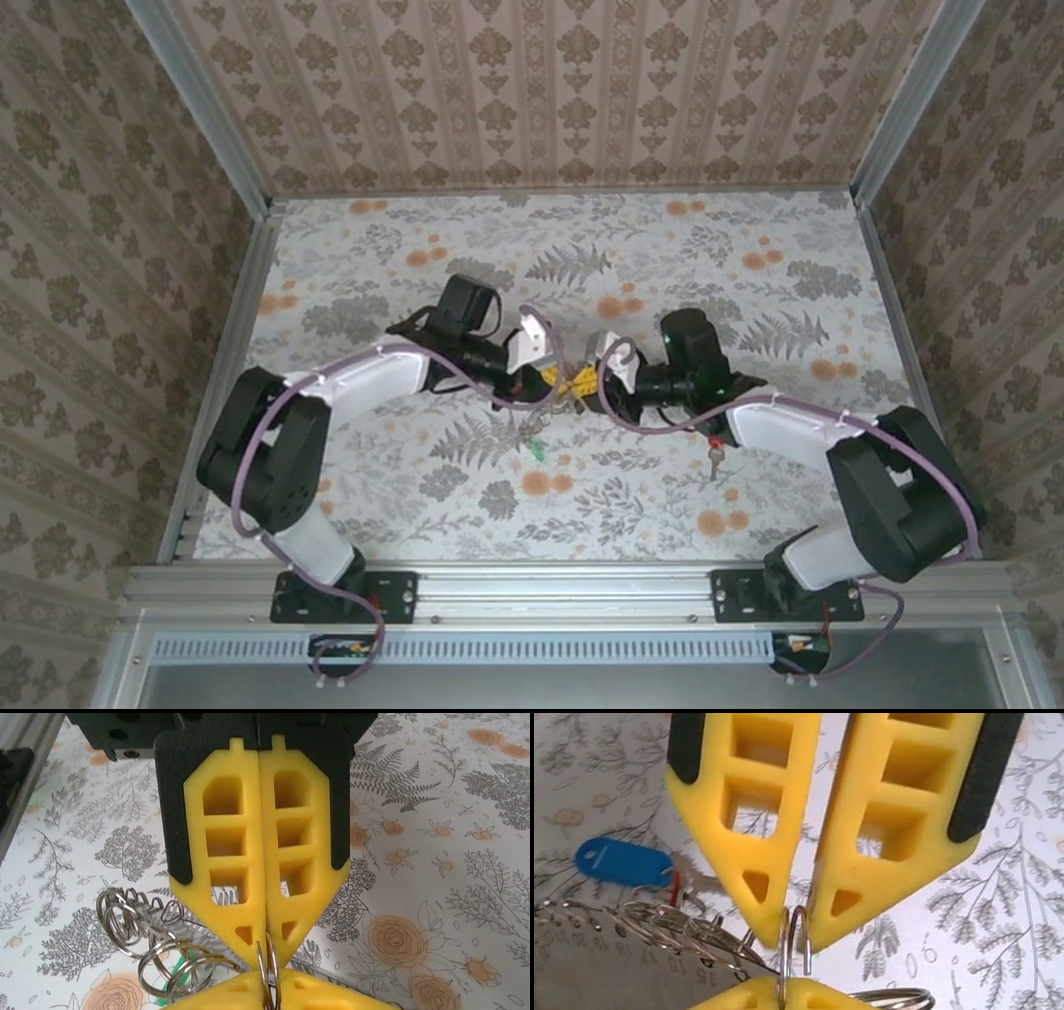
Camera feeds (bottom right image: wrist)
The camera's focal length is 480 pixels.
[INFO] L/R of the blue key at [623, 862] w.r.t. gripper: left
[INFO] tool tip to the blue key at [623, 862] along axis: 13.1 cm
